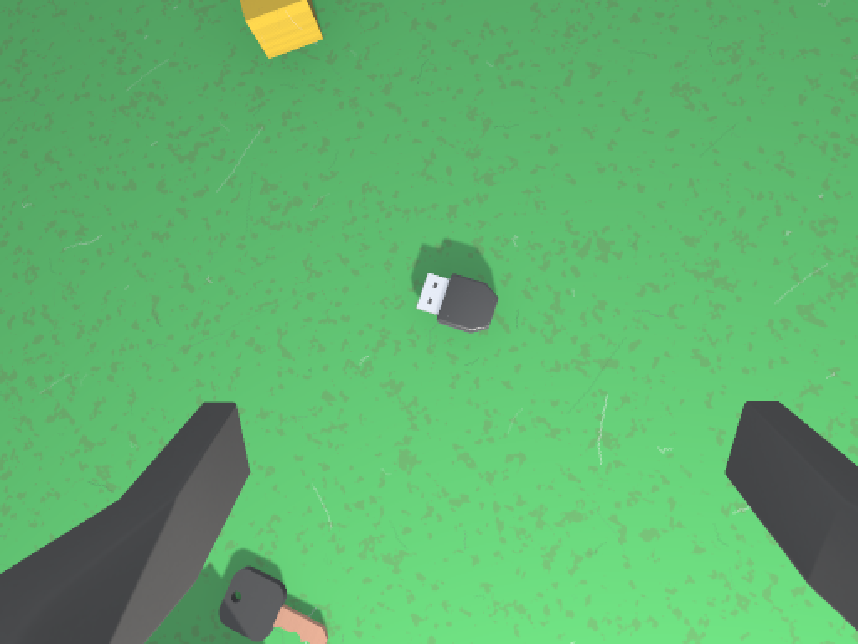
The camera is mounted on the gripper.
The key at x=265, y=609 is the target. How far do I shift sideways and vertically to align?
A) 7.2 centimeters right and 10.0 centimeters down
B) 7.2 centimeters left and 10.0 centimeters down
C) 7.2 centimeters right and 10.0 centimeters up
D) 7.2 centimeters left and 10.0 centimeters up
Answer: B) 7.2 centimeters left and 10.0 centimeters down
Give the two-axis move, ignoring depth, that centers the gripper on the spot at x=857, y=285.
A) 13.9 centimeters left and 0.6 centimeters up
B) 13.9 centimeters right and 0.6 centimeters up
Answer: B) 13.9 centimeters right and 0.6 centimeters up
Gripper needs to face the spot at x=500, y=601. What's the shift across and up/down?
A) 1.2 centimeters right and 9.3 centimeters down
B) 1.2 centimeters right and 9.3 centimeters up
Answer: A) 1.2 centimeters right and 9.3 centimeters down
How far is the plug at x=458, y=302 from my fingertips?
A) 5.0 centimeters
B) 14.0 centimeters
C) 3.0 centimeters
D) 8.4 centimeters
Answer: D) 8.4 centimeters
